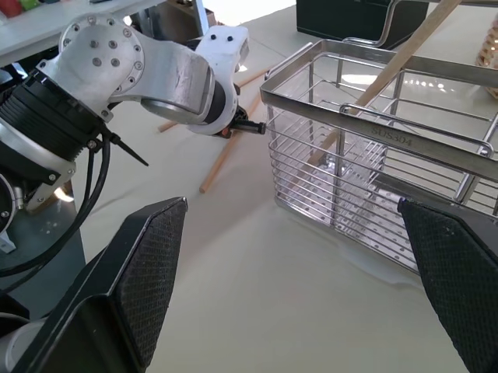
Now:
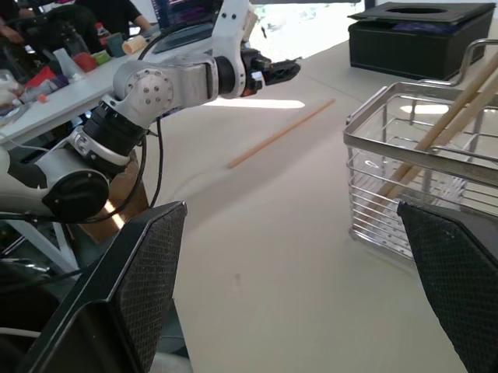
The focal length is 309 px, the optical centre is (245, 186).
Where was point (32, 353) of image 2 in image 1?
on the gripper
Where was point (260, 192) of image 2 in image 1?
[190, 157]
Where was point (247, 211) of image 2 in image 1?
[174, 177]
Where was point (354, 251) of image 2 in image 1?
[278, 218]
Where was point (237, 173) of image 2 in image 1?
[168, 137]
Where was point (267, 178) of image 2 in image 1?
[199, 143]
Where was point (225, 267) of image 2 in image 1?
hidden
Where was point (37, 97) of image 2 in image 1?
out of view
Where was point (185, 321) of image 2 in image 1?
hidden
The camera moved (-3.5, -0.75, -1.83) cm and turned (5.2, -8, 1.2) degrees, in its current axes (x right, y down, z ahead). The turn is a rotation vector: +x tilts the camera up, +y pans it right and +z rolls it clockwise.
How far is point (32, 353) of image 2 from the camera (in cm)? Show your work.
Same point in image 1: it moves with the camera, so can't triangulate
Depth ≈ 4.9 cm
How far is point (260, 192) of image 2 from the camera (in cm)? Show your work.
Same point in image 1: (190, 157)
Lens distortion: small
Without the rotation = (190, 157) rotated by (-5.2, 8, -1.2) degrees = (234, 186)
Parallax in x = 234 − 260 = -26 px
Pixels from centre = 234 − 245 = -11 px
Depth = (focal length × move right − pixels from centre × move ahead) / parallax = (309 × (-3.5) − (-11) × (-1.83)) / (-26) = (-1081.5 − 20.13) / (-26) = -1101.63 / (-26) = 42.4 cm
